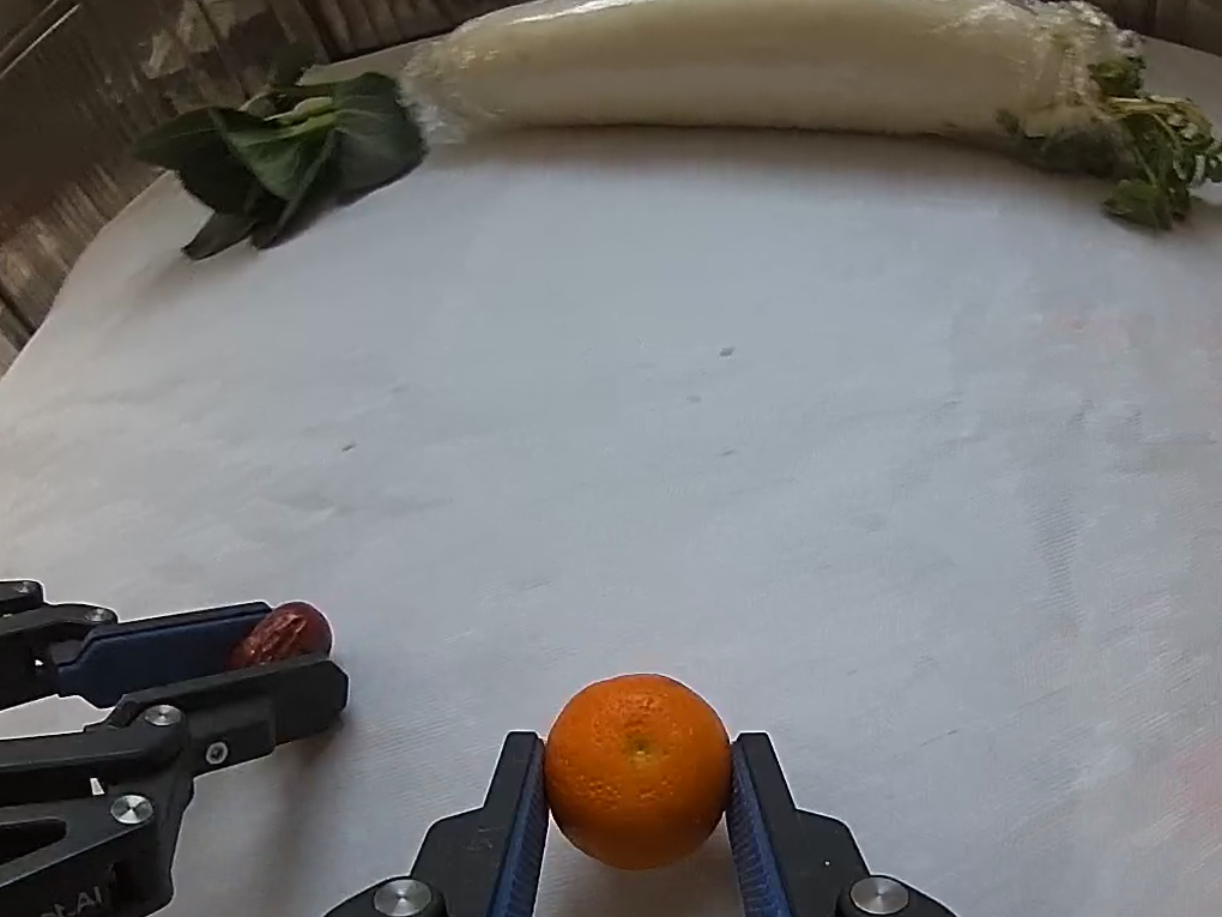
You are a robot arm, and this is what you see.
Q: Along the viewing direction, how far away is the orange at (633, 754) in mm? Just the number.
A: 110
Q: Does the orange at (633, 754) measure wider than 70 millimeters across? Write 1 for yes and 0 for no.
A: 0
